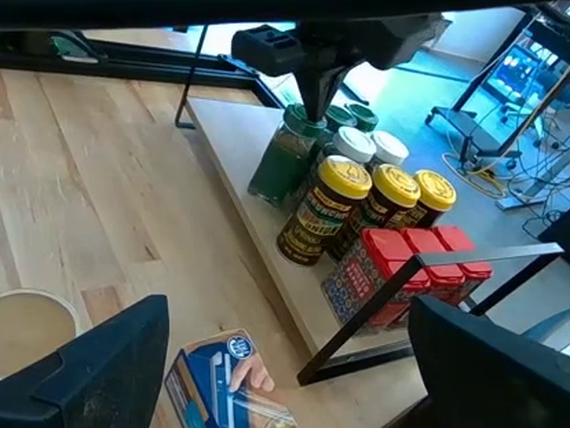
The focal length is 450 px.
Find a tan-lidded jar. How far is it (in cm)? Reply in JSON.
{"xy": [25, 322], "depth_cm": 24.4}
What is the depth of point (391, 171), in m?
0.432
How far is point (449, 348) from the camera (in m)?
0.087
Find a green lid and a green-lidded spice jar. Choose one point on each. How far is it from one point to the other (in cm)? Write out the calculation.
Green lid: pixel (298, 120), depth ≈ 45.7 cm
Green-lidded spice jar: pixel (278, 175), depth ≈ 49.8 cm
Offset in the image plane ≈ 5.4 cm
Depth offset = 49.8 - 45.7 = 4.1 cm
Straight-line distance = sqrt(offset in the image plane^2 + depth offset^2) = sqrt(5.4^2 + 4.1^2) = 6.8 cm
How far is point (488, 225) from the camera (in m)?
2.587
